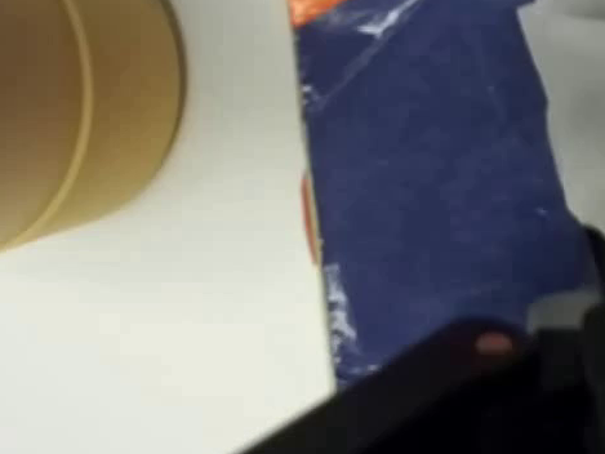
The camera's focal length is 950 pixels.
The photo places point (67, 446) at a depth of 32.0 cm.
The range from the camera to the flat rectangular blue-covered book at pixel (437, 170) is 21.5 cm.
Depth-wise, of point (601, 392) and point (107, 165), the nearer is point (601, 392).
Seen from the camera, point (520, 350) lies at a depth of 11.7 cm.
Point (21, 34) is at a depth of 22.5 cm.
